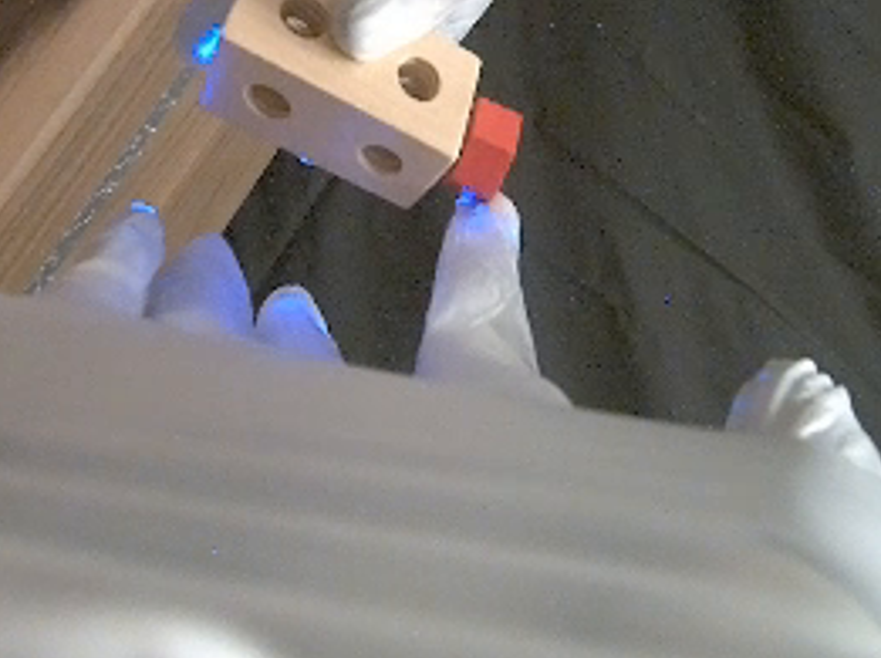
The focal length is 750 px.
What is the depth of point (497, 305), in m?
0.130
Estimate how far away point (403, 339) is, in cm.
64.5
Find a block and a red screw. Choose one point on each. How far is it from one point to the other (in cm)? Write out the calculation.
Block: at (342, 89), depth ≈ 18.0 cm
Red screw: at (491, 143), depth ≈ 18.6 cm
Difference across the image ≈ 3.8 cm
Depth difference = 18.6 − 18.0 = 0.6 cm
Straight-line distance = √(difference across the image² + depth difference²) = √(3.8² + 0.6²) = 3.8 cm
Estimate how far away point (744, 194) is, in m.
0.724
